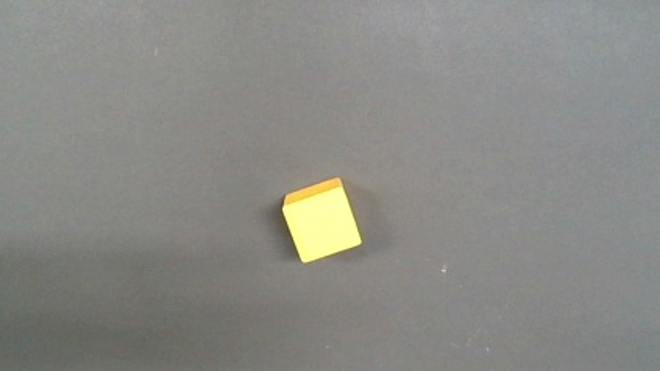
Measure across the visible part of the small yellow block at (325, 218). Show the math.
Actual size ~ 4.9 cm
Endpoints: (291, 230), (350, 210)
Size in pixels = sqrt((350 - 291)**2 + (230 - 210)**2) = 62 px
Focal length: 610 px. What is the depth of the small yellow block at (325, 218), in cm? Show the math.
Depth = focal length * actual size / size in pixels = 610 * 4.9 / 62 = 48.2 cm
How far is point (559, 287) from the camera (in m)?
0.537
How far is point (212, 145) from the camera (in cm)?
51.5
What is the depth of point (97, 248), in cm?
53.7
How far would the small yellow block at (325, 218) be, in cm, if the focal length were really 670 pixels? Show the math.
Depth = focal length * actual size / size in pixels = 670 * 4.9 / 62 = 53.0 cm
